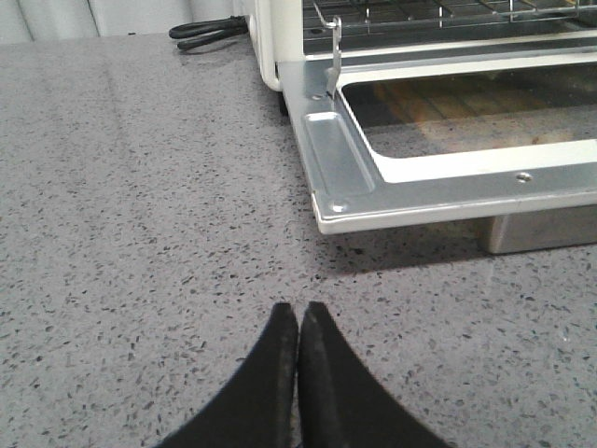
Question: Quick one: how much further out is pixel (x=128, y=107) than pixel (x=78, y=210)?
Answer: About 11.6 centimeters further away.

Question: Distance from pixel (x=290, y=114) to pixel (x=78, y=210)?
Answer: Approximately 12.4 centimeters.

Question: Where along the depth axis is pixel (x=313, y=115), counting from the camera?
Answer: 23.7 centimeters, roughly.

